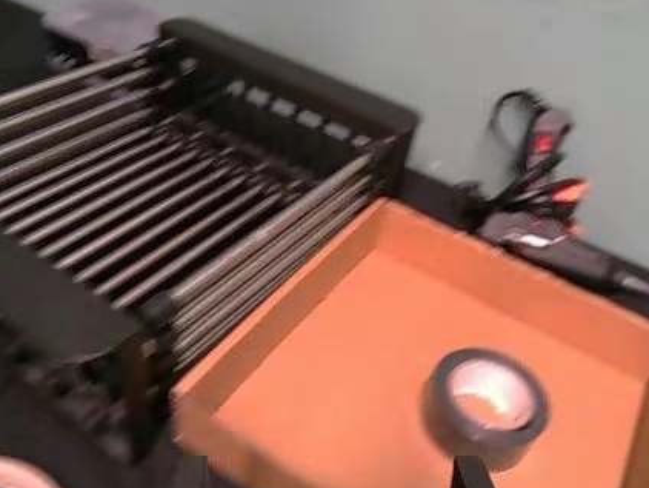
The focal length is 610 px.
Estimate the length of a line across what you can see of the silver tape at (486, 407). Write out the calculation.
True span ≈ 5.7 cm
Opposite edges: (429, 380), (539, 435)
Apparent span = √((539 - 429)² + (435 - 380)²) = 123 px
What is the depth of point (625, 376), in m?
0.356
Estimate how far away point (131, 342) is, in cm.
22.4
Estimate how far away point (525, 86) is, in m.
0.422
